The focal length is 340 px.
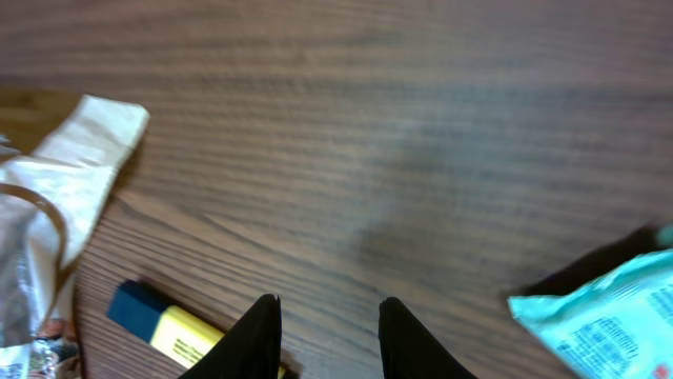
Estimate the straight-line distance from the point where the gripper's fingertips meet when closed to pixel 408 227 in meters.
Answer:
0.091

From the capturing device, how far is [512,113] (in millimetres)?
165

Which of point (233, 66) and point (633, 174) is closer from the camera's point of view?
point (633, 174)

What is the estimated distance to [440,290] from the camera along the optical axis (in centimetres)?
17.2

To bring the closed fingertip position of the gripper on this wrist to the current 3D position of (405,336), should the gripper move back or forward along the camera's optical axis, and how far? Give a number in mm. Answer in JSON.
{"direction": "back", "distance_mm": 26}

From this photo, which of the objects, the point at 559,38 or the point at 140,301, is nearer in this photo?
the point at 559,38

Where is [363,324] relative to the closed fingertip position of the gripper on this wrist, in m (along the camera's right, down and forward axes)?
(0.016, 0.038, 0.086)

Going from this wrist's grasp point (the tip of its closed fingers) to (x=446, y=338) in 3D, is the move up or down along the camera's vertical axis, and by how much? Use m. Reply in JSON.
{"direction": "down", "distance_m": 0.041}

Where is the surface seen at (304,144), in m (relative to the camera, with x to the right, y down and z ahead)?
(-0.016, -0.024, 0.188)

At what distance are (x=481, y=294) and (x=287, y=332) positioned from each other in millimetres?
105

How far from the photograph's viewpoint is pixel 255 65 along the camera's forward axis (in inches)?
7.68

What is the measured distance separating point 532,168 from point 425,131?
0.054 metres

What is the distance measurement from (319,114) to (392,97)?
40 millimetres

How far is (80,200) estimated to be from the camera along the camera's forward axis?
0.666ft

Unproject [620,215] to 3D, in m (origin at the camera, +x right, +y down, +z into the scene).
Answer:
(0.132, 0.012, 0.155)

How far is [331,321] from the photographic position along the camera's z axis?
7.27 inches

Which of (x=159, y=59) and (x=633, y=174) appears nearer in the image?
(x=633, y=174)

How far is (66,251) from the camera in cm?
21.4

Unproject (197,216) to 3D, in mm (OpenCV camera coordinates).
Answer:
(-81, 17, 203)

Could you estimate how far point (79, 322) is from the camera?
0.221m

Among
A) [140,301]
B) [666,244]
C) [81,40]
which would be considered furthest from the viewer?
[81,40]

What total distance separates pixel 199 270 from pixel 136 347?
0.225 ft

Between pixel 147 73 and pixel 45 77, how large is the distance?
8.1 centimetres

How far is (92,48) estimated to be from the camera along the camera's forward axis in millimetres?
221

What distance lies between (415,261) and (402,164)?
0.050 metres

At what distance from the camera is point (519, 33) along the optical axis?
0.164 m

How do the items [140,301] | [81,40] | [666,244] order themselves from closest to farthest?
1. [666,244]
2. [140,301]
3. [81,40]
